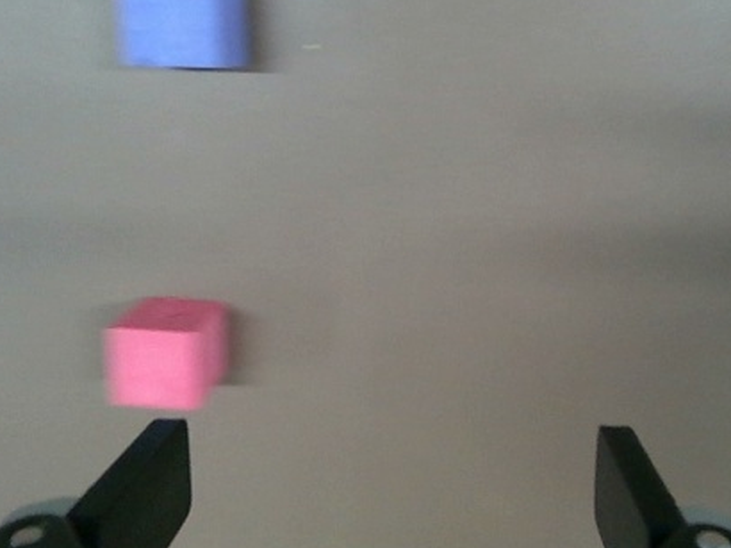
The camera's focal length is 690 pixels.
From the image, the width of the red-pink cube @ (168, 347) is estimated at 3.5 inches.
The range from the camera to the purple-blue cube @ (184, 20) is 16.9 inches.
